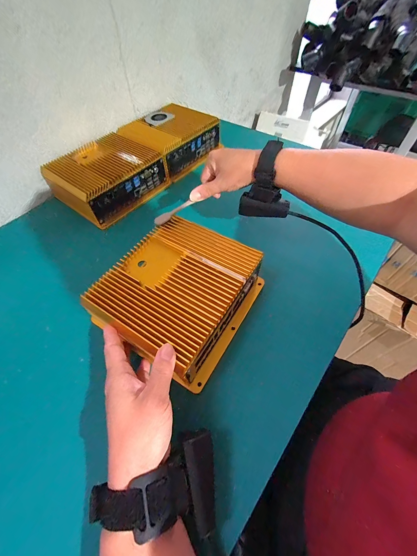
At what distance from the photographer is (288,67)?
97.7 centimetres

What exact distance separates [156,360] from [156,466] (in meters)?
0.079

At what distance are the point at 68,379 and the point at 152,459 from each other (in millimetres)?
399

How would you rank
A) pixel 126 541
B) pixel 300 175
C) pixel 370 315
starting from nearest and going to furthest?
pixel 126 541 < pixel 300 175 < pixel 370 315

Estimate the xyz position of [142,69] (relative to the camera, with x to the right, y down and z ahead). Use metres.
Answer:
(-0.149, -0.467, 0.530)

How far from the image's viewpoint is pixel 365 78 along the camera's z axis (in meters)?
0.843

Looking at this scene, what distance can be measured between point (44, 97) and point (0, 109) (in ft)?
0.241

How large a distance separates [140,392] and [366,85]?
1.235 metres

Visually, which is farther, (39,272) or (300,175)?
(39,272)

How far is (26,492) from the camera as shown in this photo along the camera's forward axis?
1.170 feet

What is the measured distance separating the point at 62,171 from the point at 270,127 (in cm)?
78.4

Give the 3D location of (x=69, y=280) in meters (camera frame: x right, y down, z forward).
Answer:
(-0.323, 0.006, 0.549)

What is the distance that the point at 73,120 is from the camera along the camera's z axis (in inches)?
18.55

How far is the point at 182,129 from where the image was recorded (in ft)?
1.729

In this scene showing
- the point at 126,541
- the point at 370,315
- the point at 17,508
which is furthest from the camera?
the point at 370,315

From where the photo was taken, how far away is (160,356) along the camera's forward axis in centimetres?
22.6

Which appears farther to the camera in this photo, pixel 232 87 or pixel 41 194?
pixel 232 87

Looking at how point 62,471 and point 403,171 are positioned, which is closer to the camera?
point 403,171

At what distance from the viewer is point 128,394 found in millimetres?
199

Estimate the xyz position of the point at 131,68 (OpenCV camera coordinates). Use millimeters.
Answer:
(-168, -451, 511)

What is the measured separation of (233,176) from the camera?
33.7 centimetres

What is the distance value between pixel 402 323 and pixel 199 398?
22.35 inches

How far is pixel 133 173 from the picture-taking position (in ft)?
1.450
